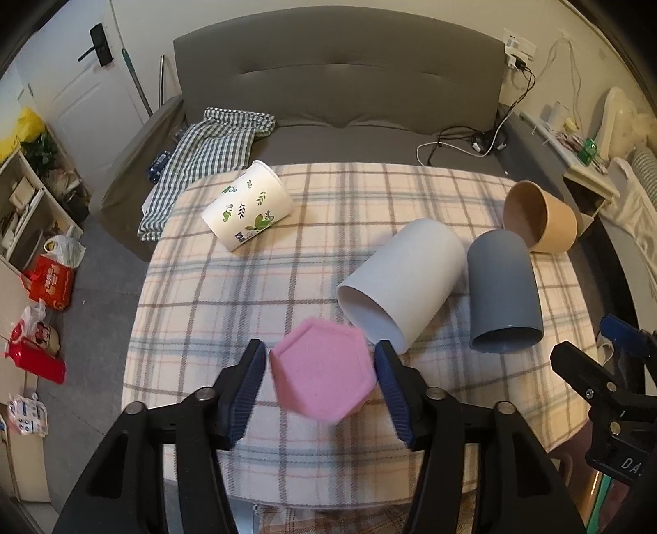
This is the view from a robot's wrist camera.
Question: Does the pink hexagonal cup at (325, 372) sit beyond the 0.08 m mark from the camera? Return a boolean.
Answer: True

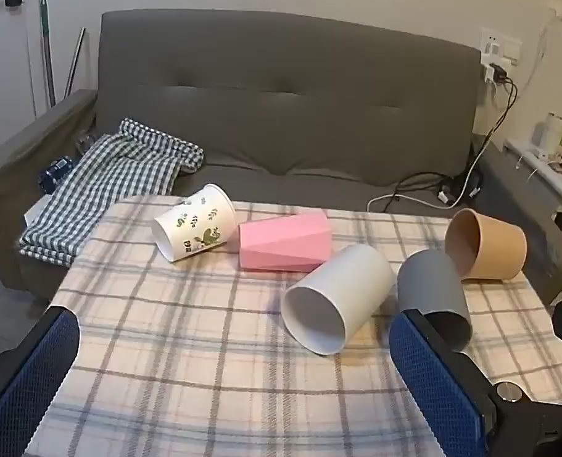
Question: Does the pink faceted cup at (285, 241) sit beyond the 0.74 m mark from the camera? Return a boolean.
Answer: False

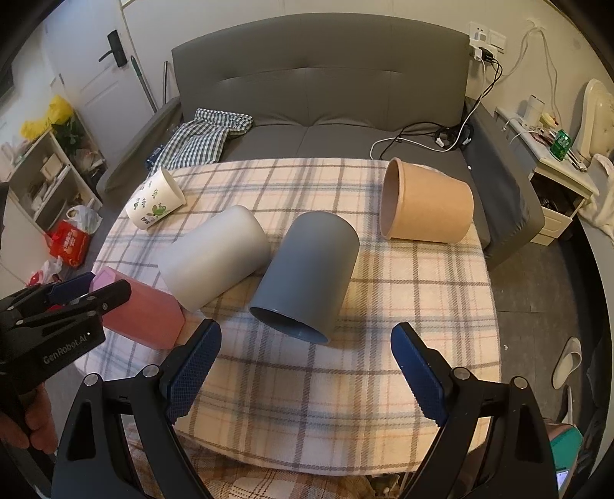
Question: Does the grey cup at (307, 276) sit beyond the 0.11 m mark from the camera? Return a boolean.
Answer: True

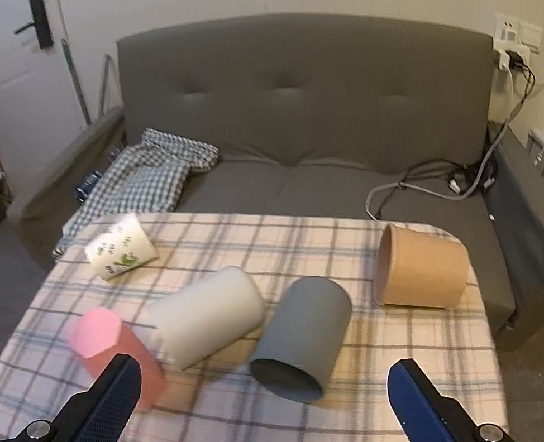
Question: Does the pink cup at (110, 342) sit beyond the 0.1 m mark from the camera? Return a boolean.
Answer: True

